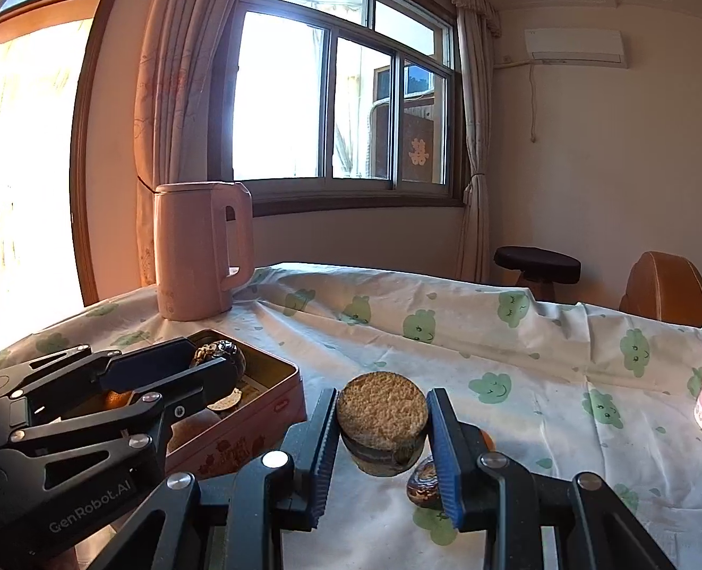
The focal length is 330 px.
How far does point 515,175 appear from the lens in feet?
7.219

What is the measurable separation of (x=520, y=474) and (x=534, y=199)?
8.408ft

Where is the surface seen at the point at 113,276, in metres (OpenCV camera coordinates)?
(-0.849, -0.049, 0.939)

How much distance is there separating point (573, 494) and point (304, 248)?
4.821 feet

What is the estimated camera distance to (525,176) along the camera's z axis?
214.5cm

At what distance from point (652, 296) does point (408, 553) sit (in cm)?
134.1

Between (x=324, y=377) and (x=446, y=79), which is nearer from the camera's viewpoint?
(x=324, y=377)

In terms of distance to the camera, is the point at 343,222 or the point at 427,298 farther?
the point at 343,222

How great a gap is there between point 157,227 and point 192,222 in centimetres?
6.7

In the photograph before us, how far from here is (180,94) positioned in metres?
0.846

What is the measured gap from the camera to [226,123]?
1.110m

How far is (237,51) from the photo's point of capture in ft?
3.463

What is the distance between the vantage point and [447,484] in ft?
0.232

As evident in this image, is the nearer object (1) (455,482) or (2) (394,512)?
(1) (455,482)

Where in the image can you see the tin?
(276, 372)

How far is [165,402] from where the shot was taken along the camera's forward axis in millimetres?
107

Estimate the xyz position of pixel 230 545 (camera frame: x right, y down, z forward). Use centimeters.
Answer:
(-2.5, 4.9, 4.5)

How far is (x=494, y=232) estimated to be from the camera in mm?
2426
